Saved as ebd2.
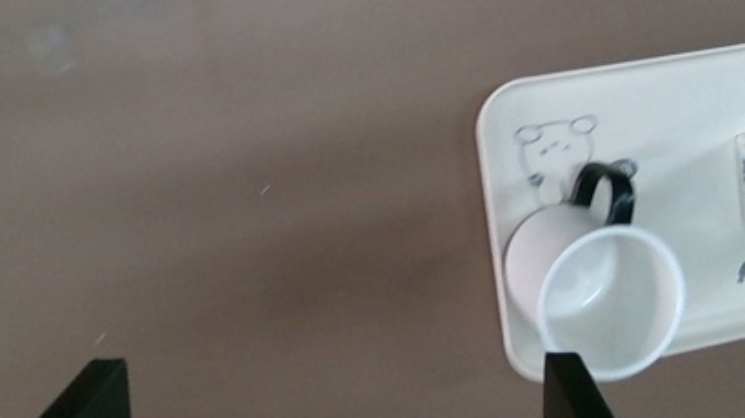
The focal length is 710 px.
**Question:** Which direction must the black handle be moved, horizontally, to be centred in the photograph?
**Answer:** left

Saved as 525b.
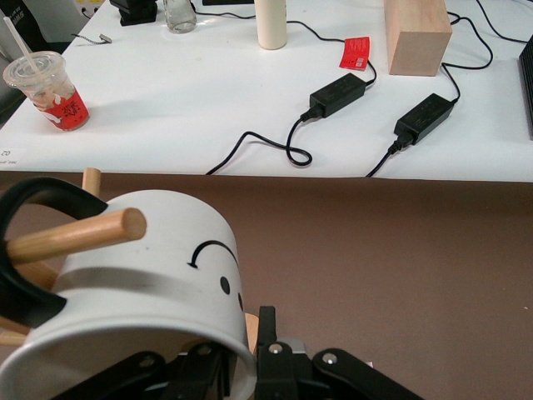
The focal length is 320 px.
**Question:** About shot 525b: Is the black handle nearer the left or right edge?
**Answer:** left

